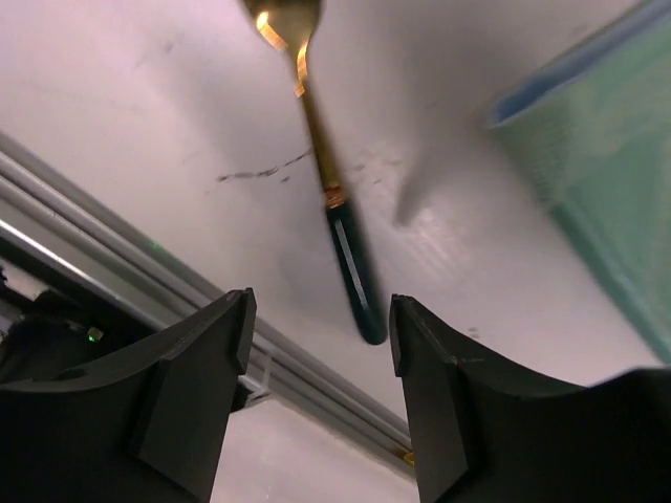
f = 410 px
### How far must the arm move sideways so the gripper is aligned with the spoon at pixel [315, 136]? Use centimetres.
left 0.1

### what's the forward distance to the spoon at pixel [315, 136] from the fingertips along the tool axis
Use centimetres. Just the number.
3.7

